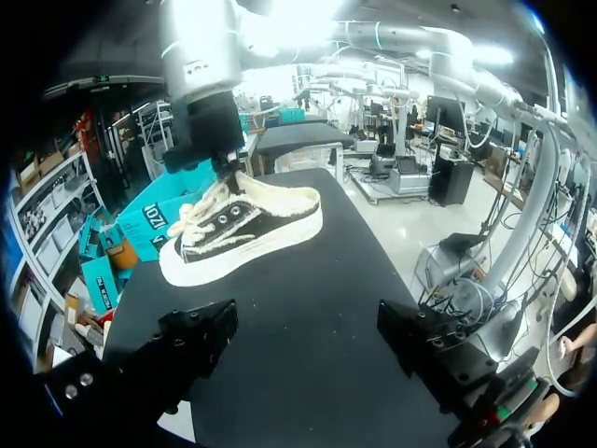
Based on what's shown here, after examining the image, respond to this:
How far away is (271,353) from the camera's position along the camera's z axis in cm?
25.2

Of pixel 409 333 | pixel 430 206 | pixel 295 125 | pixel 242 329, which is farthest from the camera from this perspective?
pixel 295 125

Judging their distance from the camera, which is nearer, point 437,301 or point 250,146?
point 437,301

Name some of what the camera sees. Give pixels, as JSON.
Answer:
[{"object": "shoe", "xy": [247, 229]}]

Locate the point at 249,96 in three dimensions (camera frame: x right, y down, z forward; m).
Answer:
(-1.055, -2.567, 3.032)

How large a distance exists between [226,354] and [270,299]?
128mm

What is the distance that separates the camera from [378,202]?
1871 mm

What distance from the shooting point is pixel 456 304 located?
76.4cm

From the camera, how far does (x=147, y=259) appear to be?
0.421 meters

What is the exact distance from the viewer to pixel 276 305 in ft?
1.051

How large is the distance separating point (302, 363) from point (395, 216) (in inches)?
66.87

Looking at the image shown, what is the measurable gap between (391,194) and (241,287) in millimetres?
1843

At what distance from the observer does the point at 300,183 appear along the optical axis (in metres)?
0.696

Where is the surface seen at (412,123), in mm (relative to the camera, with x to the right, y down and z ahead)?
(1333, -1321, 1904)

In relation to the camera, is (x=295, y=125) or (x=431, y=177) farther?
(x=295, y=125)

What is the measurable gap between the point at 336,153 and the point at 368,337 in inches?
52.25

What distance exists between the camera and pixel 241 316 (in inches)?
11.97

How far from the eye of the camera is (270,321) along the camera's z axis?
29.7cm
